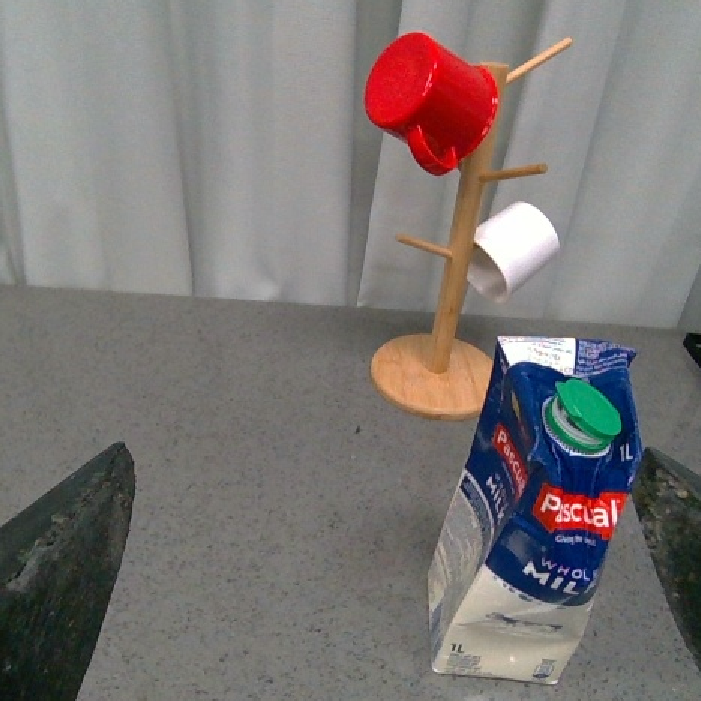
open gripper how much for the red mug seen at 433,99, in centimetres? 9.3 centimetres
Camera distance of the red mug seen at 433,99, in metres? About 0.395 metres.
